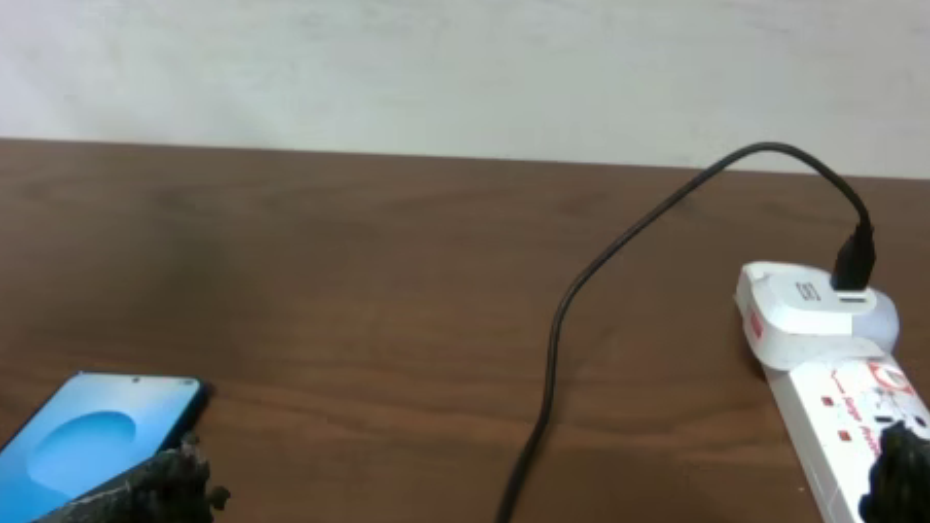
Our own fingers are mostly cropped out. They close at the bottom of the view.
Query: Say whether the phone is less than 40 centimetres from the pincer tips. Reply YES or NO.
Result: YES
